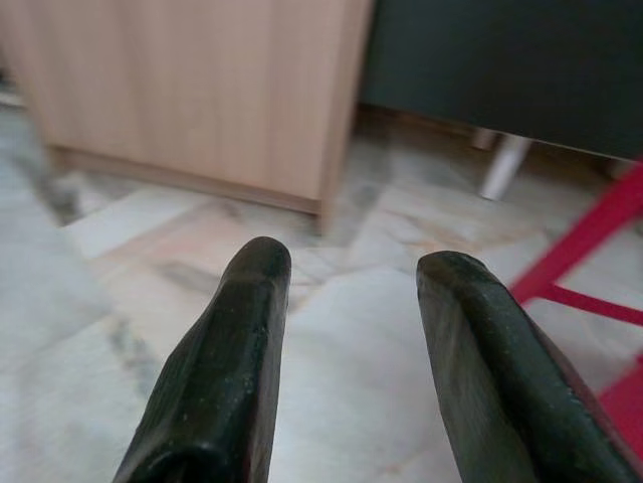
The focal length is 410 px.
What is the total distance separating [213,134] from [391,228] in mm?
401

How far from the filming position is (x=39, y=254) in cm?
72.8

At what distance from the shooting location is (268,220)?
2.732 ft

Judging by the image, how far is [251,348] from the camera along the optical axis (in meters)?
0.06

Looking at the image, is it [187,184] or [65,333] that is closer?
[65,333]

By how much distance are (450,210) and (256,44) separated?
0.56 m

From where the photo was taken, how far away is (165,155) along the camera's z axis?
752 millimetres

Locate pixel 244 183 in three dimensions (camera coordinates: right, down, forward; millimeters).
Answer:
(-145, -104, 760)

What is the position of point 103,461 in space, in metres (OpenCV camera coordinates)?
(-0.271, 0.274, 0.506)

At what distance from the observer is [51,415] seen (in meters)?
0.53

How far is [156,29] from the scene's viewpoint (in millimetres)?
582

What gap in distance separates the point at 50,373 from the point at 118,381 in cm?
9.2

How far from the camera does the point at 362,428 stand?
570mm

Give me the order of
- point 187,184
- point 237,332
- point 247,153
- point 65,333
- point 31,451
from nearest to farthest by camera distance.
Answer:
point 237,332 → point 31,451 → point 65,333 → point 247,153 → point 187,184

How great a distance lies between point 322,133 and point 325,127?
0.01m

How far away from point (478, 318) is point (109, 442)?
1.950 feet

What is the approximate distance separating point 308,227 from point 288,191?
0.11 metres

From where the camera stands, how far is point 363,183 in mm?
956

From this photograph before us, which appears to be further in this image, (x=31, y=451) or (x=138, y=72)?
(x=138, y=72)

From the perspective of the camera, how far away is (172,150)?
0.74 metres

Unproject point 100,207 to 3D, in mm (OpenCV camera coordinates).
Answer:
(-436, -63, 803)

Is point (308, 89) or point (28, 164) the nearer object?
point (308, 89)

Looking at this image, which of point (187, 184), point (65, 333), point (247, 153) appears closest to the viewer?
point (65, 333)
